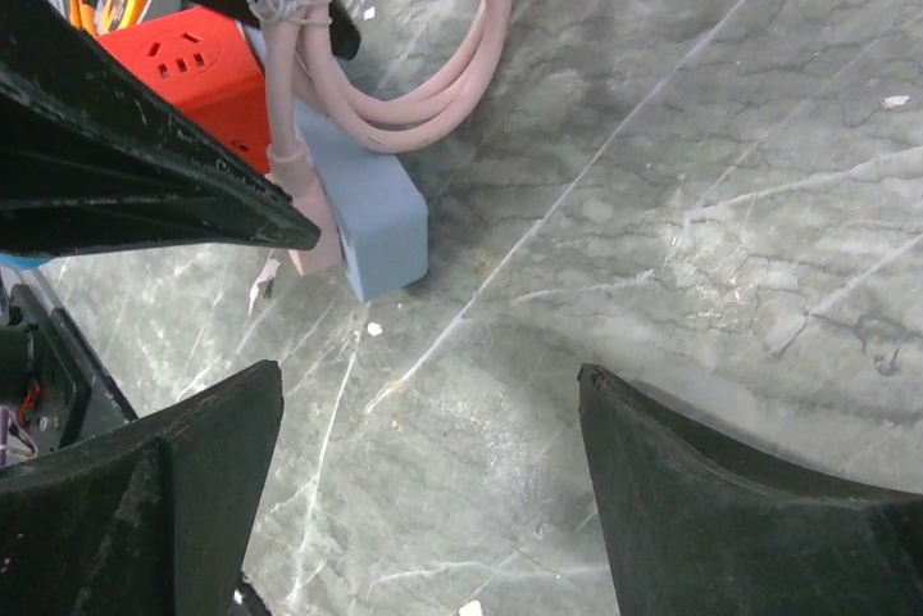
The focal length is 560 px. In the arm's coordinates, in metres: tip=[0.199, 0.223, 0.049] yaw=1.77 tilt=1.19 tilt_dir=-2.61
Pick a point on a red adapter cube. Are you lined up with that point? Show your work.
Red adapter cube: pixel (185, 51)
Where the gripper would land, going straight down: (511, 382)
Offset right in the image ~ -0.085 m
Offset up in the image ~ 0.117 m
Image right, in the arm's axes = (cos(yaw), sin(yaw)) = (cos(1.77), sin(1.77)) = (-0.198, 0.980)
Image up, in the arm's axes = (-sin(yaw), cos(yaw)) = (-0.980, -0.198)
Move = offset right * image right + offset up * image up = -0.085 * (-0.198, 0.980) + 0.117 * (-0.980, -0.198) = (-0.098, -0.106) m
Goal = tip + move = (0.199, 0.223) + (-0.098, -0.106) = (0.101, 0.117) m
Distance to move = sqrt((-0.098)**2 + (-0.106)**2) = 0.144 m
Lined up (within 0.02 m)? 0.144 >= 0.02, so no
